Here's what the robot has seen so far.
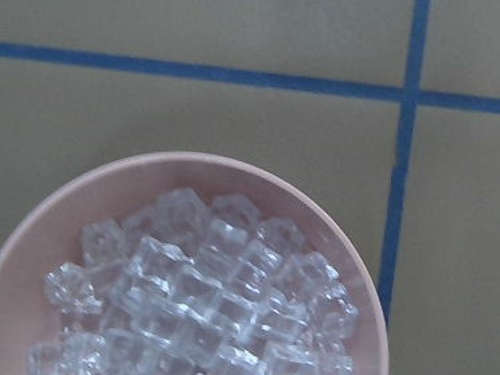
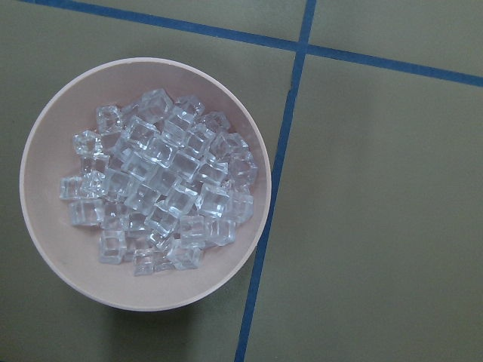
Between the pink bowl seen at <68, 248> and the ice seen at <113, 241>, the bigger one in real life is the pink bowl.
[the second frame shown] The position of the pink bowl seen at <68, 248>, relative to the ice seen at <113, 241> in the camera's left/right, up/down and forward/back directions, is 3.3 cm to the left, 0.3 cm down and 2.0 cm back.
